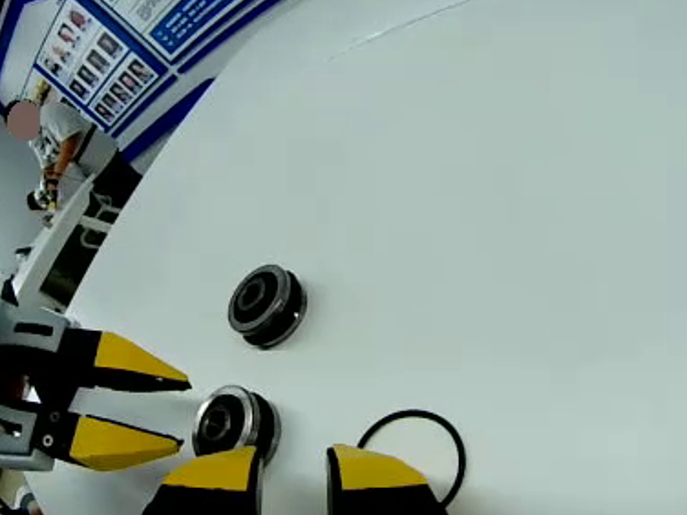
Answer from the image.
- Order the point at (x=600, y=243) and the point at (x=424, y=66) by distance to the camera: which is closest?
- Comparing the point at (x=600, y=243) with the point at (x=424, y=66), the nearer to the camera is the point at (x=600, y=243).
- From where this photo was taken, how far away is the point at (x=44, y=466)?
- Along the camera's viewing axis, the point at (x=44, y=466) is 11.5 centimeters out.
- Pick the nearer of the point at (x=351, y=198) and the point at (x=6, y=187).
- When the point at (x=351, y=198) and the point at (x=6, y=187) are compared by distance to the camera, the closer is the point at (x=351, y=198).
- Give the depth of the point at (x=66, y=446) relative to the camera.
- The camera sees the point at (x=66, y=446) at a depth of 11.7 centimeters.
- Any idea how far the point at (x=44, y=466) is from the point at (x=424, y=66)?
- The vector from the point at (x=44, y=466) to the point at (x=424, y=66) has a length of 36.4 centimeters.
